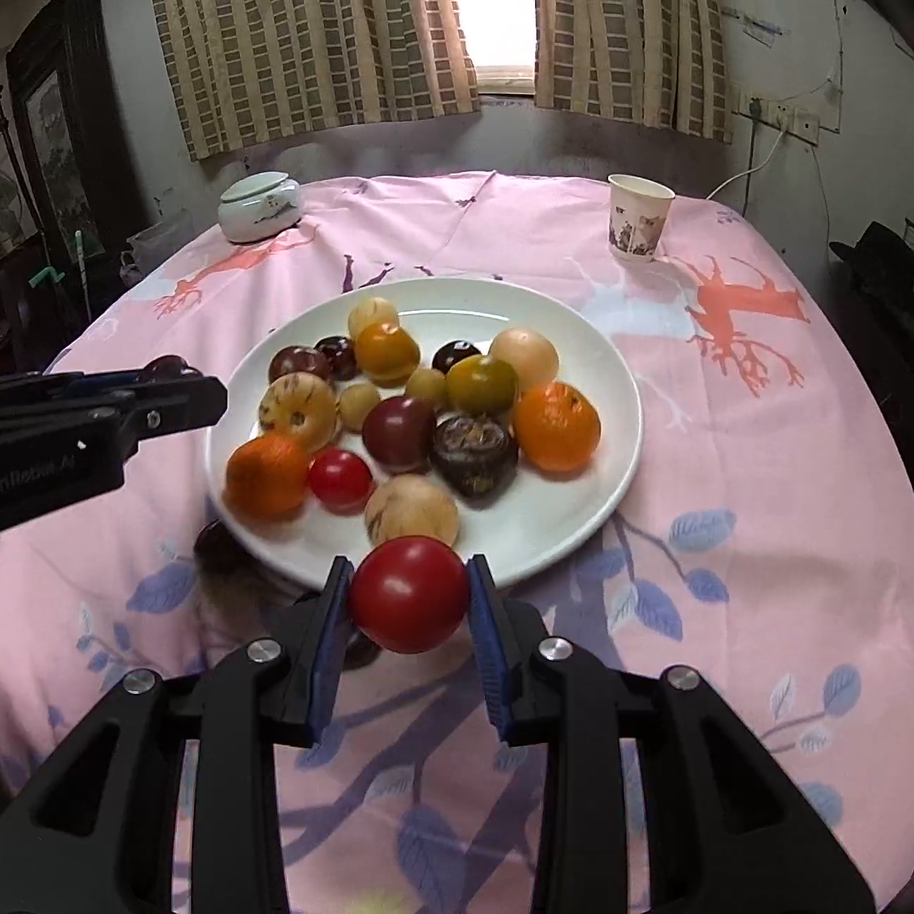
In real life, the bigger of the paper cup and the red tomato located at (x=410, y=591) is the paper cup.
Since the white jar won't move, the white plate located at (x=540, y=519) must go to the left in the image to meet it.
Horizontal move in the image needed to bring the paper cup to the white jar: left.
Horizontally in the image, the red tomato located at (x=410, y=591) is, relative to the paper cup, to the left.
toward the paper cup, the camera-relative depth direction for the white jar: closer
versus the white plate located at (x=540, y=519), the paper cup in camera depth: farther
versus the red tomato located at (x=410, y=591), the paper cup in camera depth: farther
